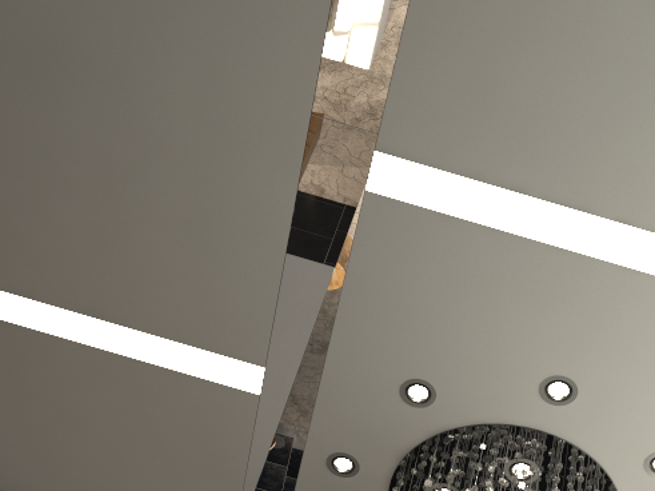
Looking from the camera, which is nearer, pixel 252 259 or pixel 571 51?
pixel 571 51

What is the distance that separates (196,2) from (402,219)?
1239 mm

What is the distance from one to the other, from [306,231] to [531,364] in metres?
1.27

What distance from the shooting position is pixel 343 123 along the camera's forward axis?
5247 mm

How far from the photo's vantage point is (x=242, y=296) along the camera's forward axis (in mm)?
5881

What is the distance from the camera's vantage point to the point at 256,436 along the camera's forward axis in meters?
6.41

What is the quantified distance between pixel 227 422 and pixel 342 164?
1.76 metres

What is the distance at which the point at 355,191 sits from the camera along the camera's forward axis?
5412mm

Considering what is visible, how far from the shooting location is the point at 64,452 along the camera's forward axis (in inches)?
269

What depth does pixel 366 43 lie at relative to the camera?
503 centimetres

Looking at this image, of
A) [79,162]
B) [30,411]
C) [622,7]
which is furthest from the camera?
[30,411]

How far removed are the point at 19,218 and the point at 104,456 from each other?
5.23 feet

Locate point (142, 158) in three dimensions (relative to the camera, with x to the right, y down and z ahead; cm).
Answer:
(-84, -37, 557)

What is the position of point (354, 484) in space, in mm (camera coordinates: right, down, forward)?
(151, 1316, 6451)

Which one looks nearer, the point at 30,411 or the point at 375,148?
the point at 375,148

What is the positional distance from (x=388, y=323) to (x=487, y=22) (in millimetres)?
1527

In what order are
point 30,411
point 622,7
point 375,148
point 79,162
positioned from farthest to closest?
1. point 30,411
2. point 79,162
3. point 375,148
4. point 622,7

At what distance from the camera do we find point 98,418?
6599 mm

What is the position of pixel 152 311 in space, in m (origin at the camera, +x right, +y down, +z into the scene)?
(-0.90, 0.33, 6.06)

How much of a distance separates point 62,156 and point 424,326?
6.13 ft

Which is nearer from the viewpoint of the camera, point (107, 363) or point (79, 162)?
point (79, 162)

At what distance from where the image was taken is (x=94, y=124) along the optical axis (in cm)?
553

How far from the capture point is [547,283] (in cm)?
545
